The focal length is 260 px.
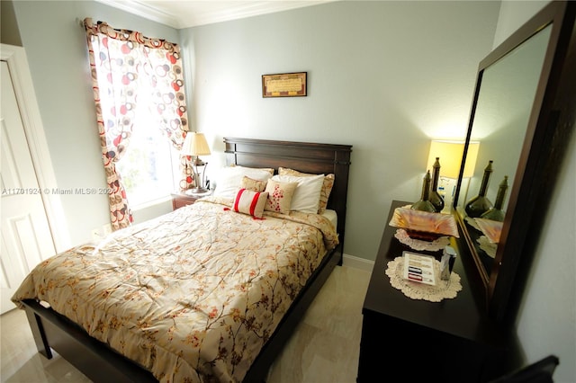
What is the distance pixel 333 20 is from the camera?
7.84ft

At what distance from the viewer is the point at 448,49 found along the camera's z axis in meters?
2.05

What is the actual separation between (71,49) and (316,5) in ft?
7.37

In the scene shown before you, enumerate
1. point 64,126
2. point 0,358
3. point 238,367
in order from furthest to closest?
1. point 64,126
2. point 0,358
3. point 238,367

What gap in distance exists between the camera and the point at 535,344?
0.76 meters

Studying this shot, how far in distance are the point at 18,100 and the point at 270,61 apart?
7.16 feet

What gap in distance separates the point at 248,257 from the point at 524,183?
56.7 inches

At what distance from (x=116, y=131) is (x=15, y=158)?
815 mm

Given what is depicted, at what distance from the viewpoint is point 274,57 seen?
2.75 meters

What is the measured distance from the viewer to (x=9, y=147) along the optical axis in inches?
81.4

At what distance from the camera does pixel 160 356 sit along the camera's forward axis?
1106 millimetres

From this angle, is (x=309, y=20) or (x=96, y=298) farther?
(x=309, y=20)

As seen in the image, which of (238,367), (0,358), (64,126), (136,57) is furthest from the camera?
(136,57)

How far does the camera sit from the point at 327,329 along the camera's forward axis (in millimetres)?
1997

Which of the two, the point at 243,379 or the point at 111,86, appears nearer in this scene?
the point at 243,379

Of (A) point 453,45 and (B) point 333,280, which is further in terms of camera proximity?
(B) point 333,280

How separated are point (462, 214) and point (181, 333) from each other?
1684 mm

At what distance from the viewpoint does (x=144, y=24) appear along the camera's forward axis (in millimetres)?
2863

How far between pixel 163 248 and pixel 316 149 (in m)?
1.67

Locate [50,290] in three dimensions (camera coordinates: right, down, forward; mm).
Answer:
(-1382, 580, 1516)

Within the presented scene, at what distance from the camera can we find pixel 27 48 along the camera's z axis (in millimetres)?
2057

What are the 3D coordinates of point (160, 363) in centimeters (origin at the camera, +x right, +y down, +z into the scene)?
(-54, 73, 110)

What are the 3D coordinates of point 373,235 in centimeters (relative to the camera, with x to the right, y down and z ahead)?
(89, 45, 268)
